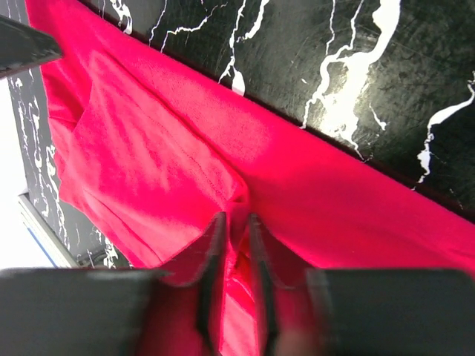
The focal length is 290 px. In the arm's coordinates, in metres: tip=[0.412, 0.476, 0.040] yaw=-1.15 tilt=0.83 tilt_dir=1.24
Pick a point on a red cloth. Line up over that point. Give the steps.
Red cloth: pixel (162, 148)
Going straight down, the gripper lands at: (255, 208)
Offset right in the picture ~ -0.073 m
Offset up in the picture ~ 0.025 m
Picture right, in the arm's axes = (cos(yaw), sin(yaw)) = (cos(-1.15), sin(-1.15)) = (0.408, -0.913)
Picture up, in the arm's axes = (-sin(yaw), cos(yaw)) = (0.913, 0.408)
Move = offset right * picture right + offset up * picture up = -0.073 * (0.408, -0.913) + 0.025 * (0.913, 0.408) = (-0.007, 0.077) m
Target = tip + move = (0.412, 0.476) + (-0.007, 0.077) = (0.405, 0.553) m
Length of the move = sqrt((-0.007)**2 + 0.077**2) = 0.077 m
Lined up to begin with (within 0.02 m)? 0.077 >= 0.02, so no
